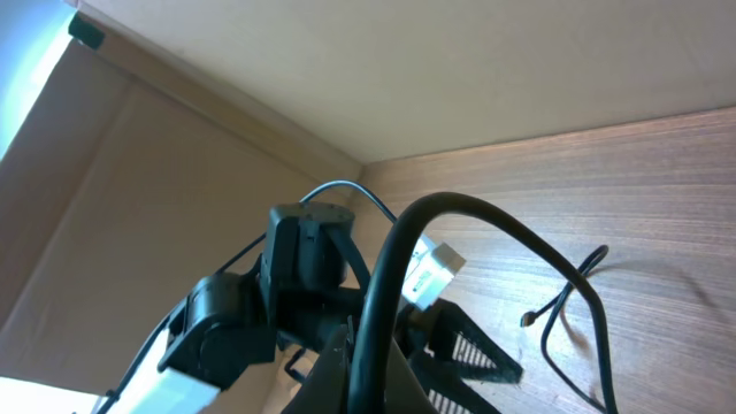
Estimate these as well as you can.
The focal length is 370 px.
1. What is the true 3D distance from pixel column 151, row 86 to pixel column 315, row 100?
39.6 centimeters
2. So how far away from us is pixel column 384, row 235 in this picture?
87.7 centimeters
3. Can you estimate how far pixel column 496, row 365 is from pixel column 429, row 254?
12.1 centimeters
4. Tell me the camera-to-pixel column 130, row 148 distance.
85.4 centimeters
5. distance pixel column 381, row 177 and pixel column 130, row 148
60.9 centimeters
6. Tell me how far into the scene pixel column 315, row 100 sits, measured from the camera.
83.4 centimeters
